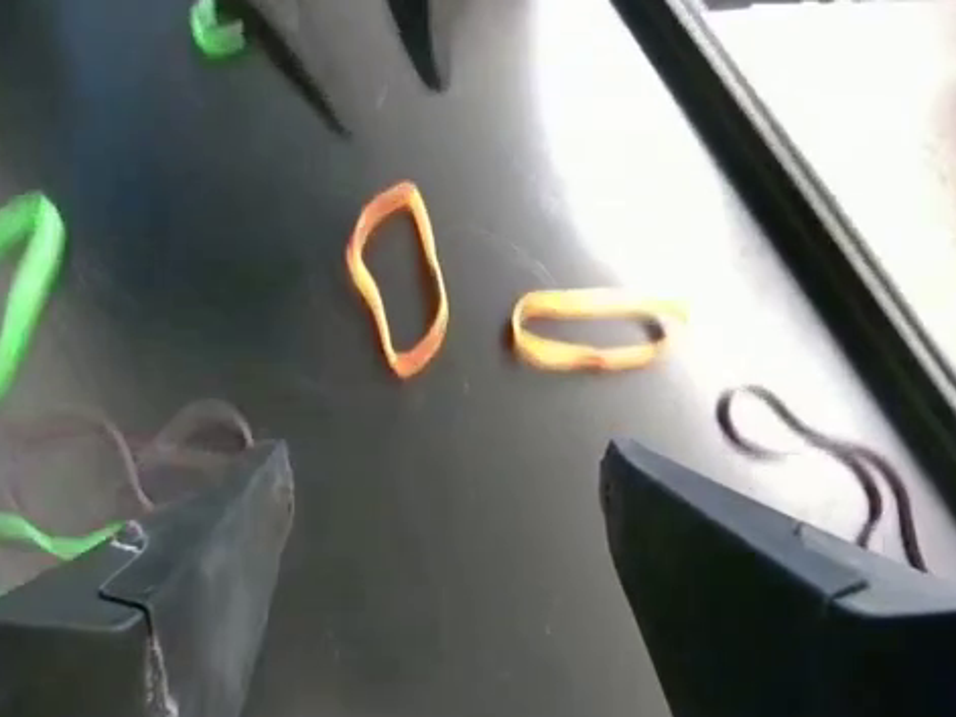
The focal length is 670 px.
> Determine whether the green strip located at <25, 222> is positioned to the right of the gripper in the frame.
No
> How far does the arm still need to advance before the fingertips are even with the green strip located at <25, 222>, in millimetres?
About 131 mm.
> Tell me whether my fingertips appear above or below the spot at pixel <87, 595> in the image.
The fingertips appear above the spot at pixel <87, 595> in the image.
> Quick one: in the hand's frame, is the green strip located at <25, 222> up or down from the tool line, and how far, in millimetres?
Offset is 23 mm up.
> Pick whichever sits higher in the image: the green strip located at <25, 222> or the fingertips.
In the image, the green strip located at <25, 222> appears higher than the fingertips.
